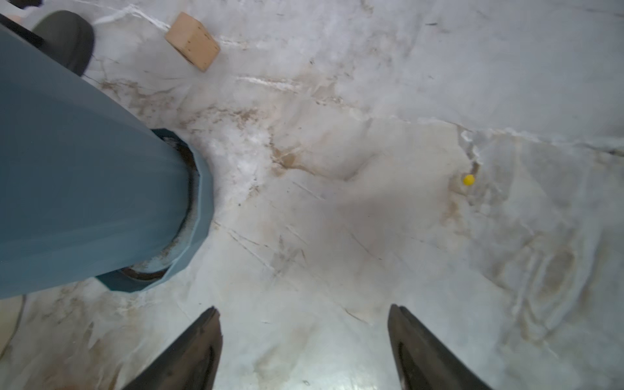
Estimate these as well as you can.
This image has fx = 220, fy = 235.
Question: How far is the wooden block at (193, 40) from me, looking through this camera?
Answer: 0.200 m

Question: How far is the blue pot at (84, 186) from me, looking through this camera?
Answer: 0.108 m

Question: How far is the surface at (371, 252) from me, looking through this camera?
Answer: 0.153 m

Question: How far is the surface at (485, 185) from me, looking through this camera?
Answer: 0.143 m

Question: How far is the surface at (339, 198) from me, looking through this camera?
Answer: 0.166 m

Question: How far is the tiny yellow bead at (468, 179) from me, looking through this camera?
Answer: 0.145 m

